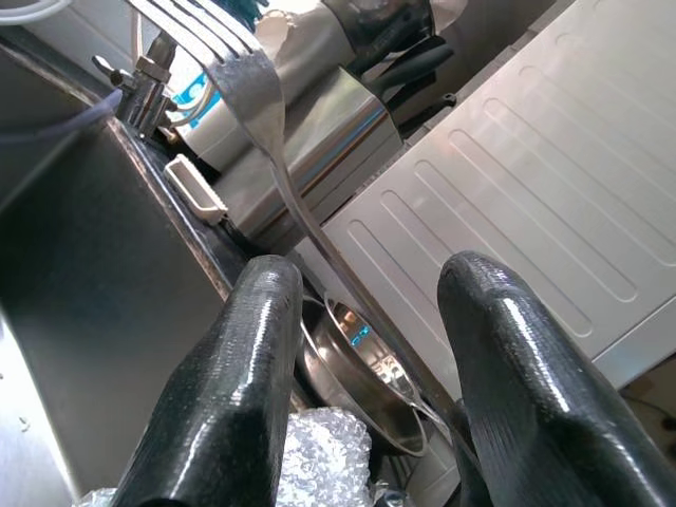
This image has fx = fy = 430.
Prompt: Nearer to camera: the surface at (313, 164), or the surface at (72, 317)?
Response: surface at (72, 317)

Prompt: Nearer to camera: the surface at (502, 137), or the surface at (386, 365)?
Response: surface at (386, 365)

Prompt: Nearer to camera: the surface at (48, 233), or the surface at (247, 363)?
Response: surface at (247, 363)

Prompt: Along the viewing direction, how far away is the surface at (608, 143)? Answer in centimetres. Digits only.
Response: 68.6

Prompt: Give me the direct distance from the surface at (247, 363) to the surface at (48, 233). Answer in centimetres. Digits only.
Response: 48.4

